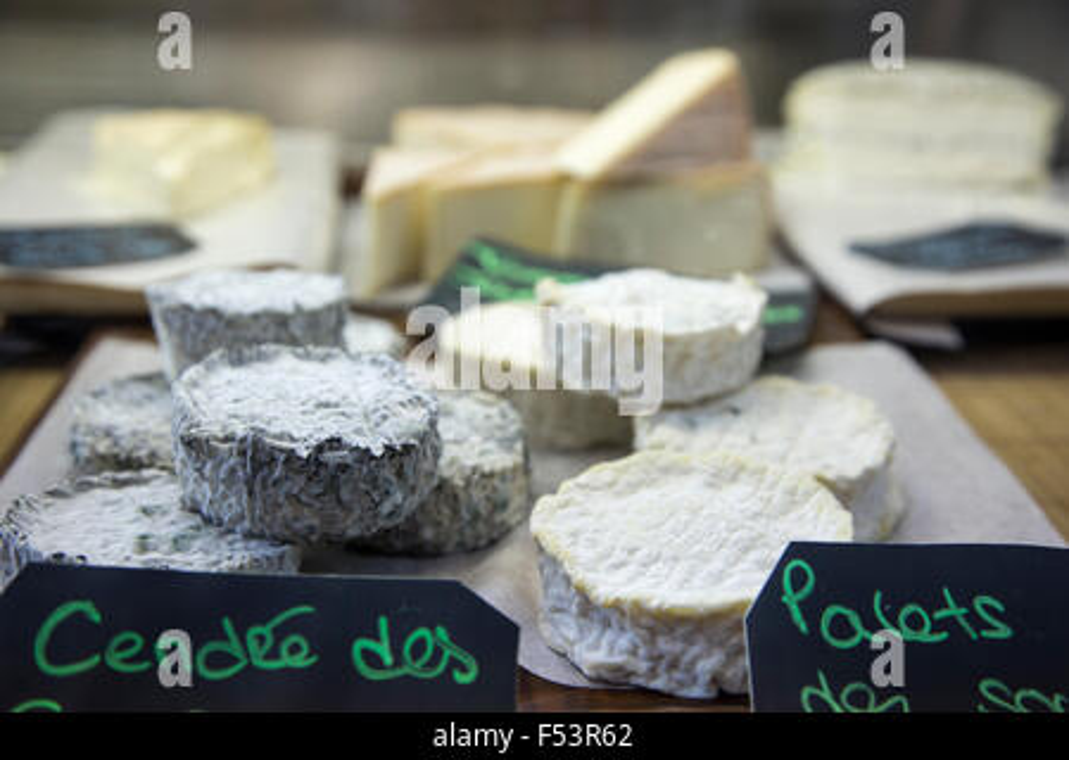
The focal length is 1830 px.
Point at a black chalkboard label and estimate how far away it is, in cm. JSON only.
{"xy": [533, 267], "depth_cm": 78.8}
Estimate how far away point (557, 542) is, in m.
0.587
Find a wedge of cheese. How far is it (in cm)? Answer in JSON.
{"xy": [671, 222], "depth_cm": 85.7}
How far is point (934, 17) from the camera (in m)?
0.969
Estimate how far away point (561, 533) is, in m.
0.592
